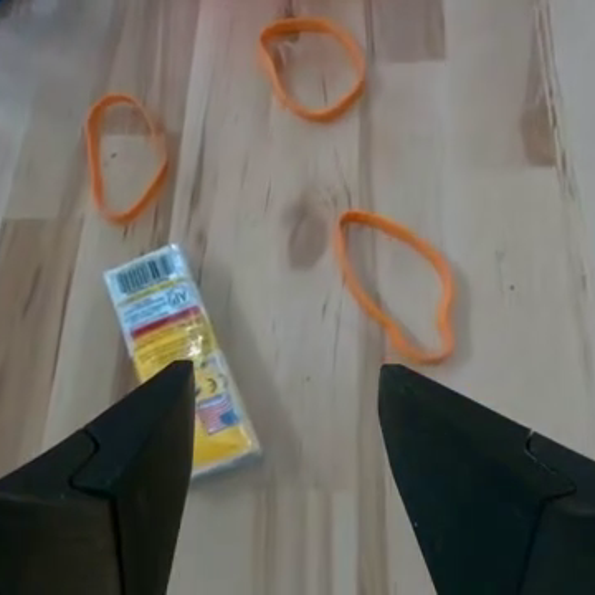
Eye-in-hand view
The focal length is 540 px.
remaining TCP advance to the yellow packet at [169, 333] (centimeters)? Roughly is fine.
The yellow packet at [169, 333] is 11 centimeters ahead.
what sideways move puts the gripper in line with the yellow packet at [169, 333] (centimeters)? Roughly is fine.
4 centimeters left, roughly.
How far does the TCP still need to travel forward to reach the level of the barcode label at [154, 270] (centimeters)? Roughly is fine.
About 13 centimeters along the axis.
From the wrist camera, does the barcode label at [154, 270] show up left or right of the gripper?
For the barcode label at [154, 270], it's left.
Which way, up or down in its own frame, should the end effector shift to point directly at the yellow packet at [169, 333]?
It's down in the gripper's frame.
